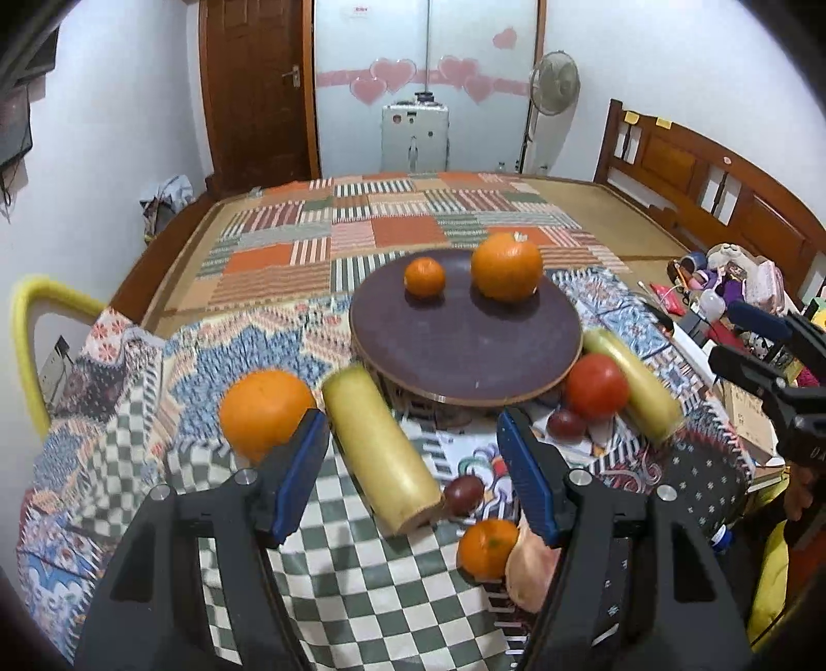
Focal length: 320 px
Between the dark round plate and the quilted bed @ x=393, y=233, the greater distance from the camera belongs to the quilted bed.
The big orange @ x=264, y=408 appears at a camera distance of 0.159 m.
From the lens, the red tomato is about 0.178 m away.
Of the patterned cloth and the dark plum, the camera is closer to the dark plum.
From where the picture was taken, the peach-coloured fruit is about 0.106 m away.
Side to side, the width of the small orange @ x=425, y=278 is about 0.037 m.
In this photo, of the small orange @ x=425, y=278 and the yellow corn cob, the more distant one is the small orange.
